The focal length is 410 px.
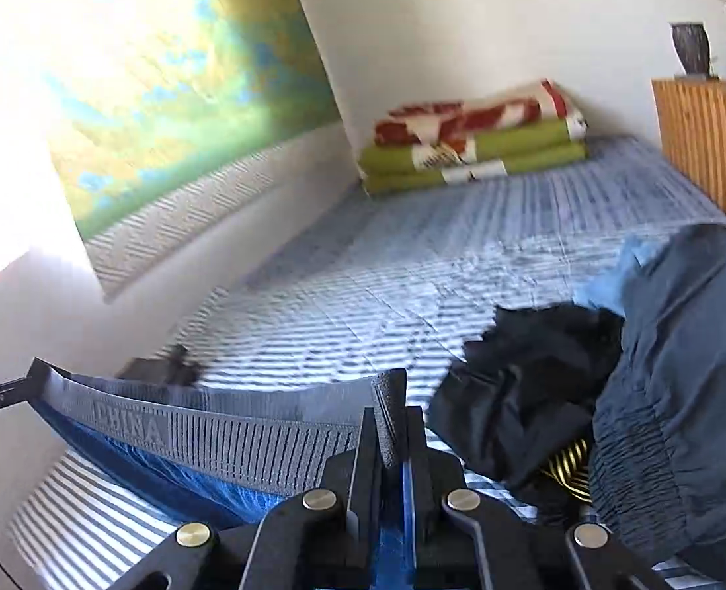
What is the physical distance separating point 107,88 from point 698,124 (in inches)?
60.63

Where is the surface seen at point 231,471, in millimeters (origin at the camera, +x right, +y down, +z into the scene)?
(-53, 69, 145)

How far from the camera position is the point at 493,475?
1.155ft

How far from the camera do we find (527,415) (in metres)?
0.366

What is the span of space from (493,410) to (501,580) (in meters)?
0.391

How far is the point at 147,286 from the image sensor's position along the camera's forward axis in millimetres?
1007

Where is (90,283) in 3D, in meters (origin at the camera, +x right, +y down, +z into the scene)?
(-0.673, -0.035, 0.840)

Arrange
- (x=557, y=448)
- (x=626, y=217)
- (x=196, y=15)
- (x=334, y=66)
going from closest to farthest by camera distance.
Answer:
(x=557, y=448) < (x=626, y=217) < (x=196, y=15) < (x=334, y=66)

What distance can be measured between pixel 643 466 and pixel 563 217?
816mm

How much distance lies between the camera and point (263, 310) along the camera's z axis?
100.5cm

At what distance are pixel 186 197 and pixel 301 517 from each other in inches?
49.07

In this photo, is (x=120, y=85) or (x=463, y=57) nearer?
(x=120, y=85)

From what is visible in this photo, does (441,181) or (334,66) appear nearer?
(441,181)

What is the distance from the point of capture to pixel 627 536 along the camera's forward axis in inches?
8.09

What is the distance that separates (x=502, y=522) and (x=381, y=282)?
2.754 feet

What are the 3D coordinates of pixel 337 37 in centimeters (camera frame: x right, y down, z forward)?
(-15.5, -133.4, 180.1)

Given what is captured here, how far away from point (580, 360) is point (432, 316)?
1.041ft

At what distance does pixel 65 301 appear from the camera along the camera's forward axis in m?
0.770

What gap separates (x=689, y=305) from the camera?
253mm

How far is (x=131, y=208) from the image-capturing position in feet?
3.134

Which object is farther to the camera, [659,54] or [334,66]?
[334,66]

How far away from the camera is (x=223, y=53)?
1.300m

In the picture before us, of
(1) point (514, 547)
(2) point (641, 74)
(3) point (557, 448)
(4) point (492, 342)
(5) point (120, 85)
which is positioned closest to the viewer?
(1) point (514, 547)
